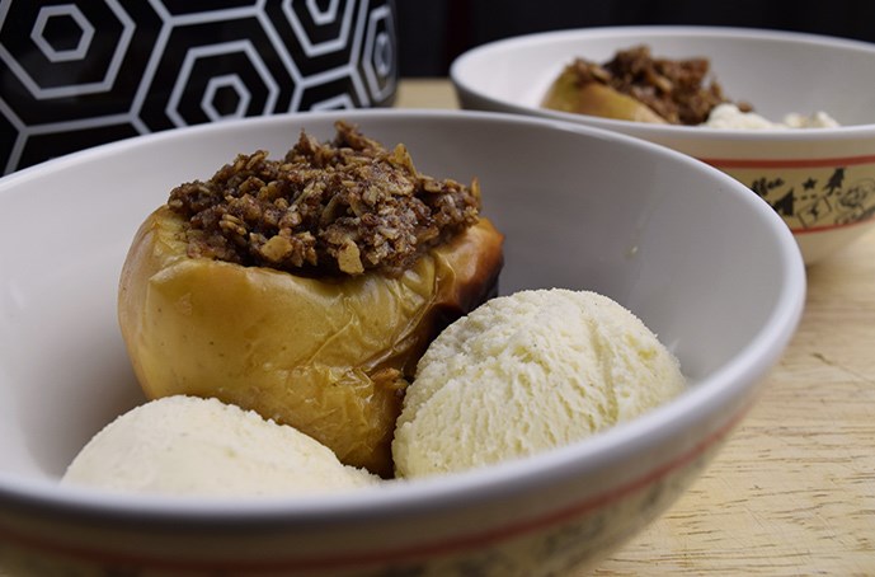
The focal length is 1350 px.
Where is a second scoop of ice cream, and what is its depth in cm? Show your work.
Pixel: (208, 454)
Edge pixels: (86, 446), (379, 479)
Size in the image = sqrt((379 - 86)^2 + (479 - 446)^2) = 295 px
Real size ≈ 5.0 cm
Depth = focal length * real size / size in the image = 1350 * 5.0 / 295 = 22.9 cm
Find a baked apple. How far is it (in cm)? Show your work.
Pixel: (305, 287)
Edge pixels: (122, 329), (499, 242)
Size in the image = sqrt((499 - 122)^2 + (329 - 242)^2) = 387 px
Real size ≈ 7.5 cm
Depth = focal length * real size / size in the image = 1350 * 7.5 / 387 = 26.2 cm
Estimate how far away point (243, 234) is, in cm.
25.8
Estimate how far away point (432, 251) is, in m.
0.28
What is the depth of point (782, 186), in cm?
32.4
